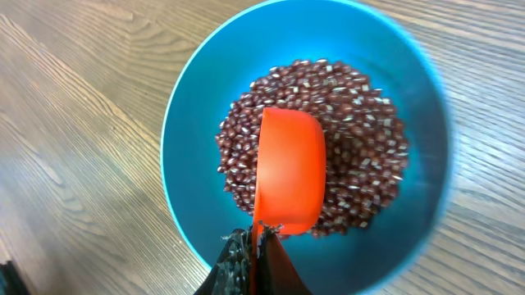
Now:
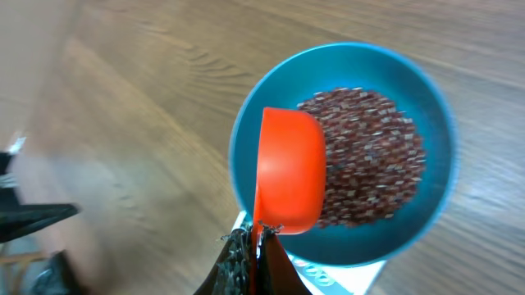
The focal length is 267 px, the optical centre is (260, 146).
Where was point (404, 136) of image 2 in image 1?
[382, 121]
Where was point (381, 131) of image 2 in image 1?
[353, 115]
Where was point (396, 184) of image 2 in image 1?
[374, 184]
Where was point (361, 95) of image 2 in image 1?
[327, 69]
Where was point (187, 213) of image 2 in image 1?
[139, 215]
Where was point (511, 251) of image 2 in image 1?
[508, 255]
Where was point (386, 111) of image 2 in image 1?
[359, 90]
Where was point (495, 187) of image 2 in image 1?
[491, 178]
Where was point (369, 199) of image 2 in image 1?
[340, 203]
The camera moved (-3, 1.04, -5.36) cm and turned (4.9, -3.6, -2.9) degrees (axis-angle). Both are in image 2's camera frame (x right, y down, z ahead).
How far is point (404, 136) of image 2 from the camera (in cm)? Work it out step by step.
Match in image 1: (382, 121)
Lens distortion: small
With the camera's turn undone = (382, 121) rotated by (-4.9, 3.6, 2.9) degrees = (403, 150)
Shift in y = 150 - 136 = 14 px
Pixels from centre = 150 - 146 = 4 px
Depth = (focal length × move down - pixels from centre × move ahead) / shift = (267 × 1.04 - 4 × (-5.36)) / 14 = (277.68 - (-21.44)) / 14 = 299.12 / 14 = 21.4 cm
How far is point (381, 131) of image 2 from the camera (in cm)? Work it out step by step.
Match in image 1: (353, 115)
Lens distortion: small
With the camera's turn undone = (353, 115) rotated by (-4.9, 3.6, 2.9) degrees = (373, 143)
Shift in y = 143 - 131 = 12 px
Pixels from centre = 143 - 146 = -3 px
Depth = (focal length × move down - pixels from centre × move ahead) / shift = (267 × 1.04 - (-3) × (-5.36)) / 12 = (277.68 - 16.08) / 12 = 261.6 / 12 = 21.8 cm
